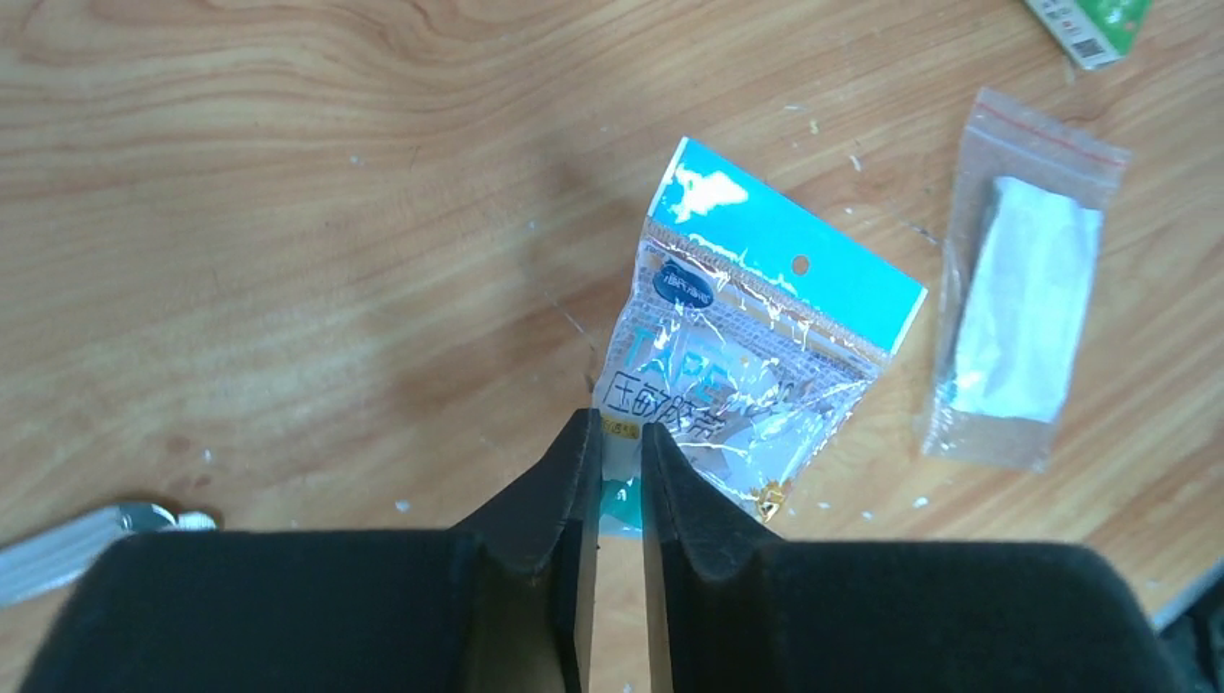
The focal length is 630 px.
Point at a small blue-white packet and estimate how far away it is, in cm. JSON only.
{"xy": [767, 316], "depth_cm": 14.8}
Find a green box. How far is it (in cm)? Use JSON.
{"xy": [1086, 39], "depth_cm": 22.4}
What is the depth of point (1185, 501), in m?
0.30
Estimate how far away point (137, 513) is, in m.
0.15
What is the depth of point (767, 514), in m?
0.16
